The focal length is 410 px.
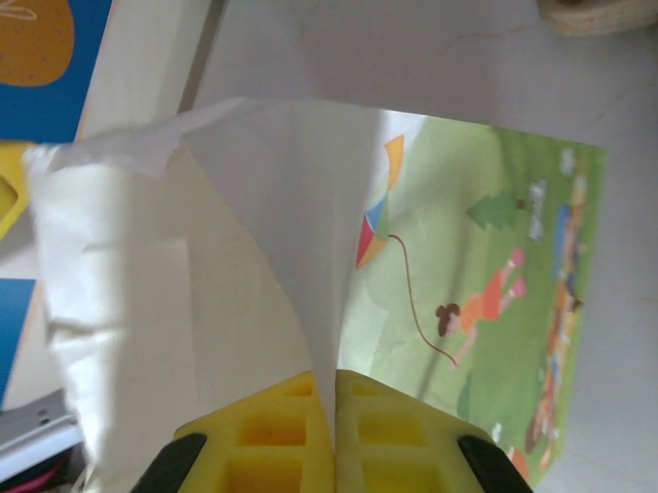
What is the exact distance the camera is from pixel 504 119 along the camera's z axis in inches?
14.60

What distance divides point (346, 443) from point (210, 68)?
67.9 cm

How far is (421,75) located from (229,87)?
1.006 feet

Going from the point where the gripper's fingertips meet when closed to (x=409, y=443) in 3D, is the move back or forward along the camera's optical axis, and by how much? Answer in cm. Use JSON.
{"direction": "back", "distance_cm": 2.3}

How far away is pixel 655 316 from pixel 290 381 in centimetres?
32.7

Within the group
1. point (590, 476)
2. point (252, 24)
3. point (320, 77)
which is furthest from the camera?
point (252, 24)

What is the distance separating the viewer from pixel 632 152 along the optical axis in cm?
31.2

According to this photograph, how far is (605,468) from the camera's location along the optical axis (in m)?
0.301

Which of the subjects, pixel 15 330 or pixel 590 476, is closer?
pixel 590 476

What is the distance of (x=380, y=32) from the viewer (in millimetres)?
459

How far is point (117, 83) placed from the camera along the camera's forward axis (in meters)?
0.617

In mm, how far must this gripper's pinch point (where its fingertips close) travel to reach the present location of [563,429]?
306

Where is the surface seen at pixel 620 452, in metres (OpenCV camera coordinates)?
(0.218, 0.153, 0.297)

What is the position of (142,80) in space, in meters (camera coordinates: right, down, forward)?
(-0.297, -0.267, 0.644)

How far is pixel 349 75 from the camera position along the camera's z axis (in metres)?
0.478

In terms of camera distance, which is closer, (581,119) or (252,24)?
(581,119)

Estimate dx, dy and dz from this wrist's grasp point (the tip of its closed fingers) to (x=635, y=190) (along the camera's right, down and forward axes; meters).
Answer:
(0.237, -0.077, 0.215)

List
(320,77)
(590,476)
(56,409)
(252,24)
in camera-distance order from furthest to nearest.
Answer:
(252,24) > (320,77) > (56,409) > (590,476)

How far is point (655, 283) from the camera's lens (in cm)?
29.6

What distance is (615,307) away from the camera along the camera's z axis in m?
0.308

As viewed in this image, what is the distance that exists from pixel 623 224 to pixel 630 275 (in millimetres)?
40

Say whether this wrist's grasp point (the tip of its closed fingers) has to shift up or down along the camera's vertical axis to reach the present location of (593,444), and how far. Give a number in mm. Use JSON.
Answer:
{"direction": "down", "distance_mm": 118}

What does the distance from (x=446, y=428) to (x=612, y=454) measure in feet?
1.081

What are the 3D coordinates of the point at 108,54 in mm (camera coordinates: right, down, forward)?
(-325, -285, 594)

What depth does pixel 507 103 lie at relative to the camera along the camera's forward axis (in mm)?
371

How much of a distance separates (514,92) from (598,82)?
0.213ft

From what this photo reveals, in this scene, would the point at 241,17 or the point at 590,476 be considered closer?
the point at 590,476
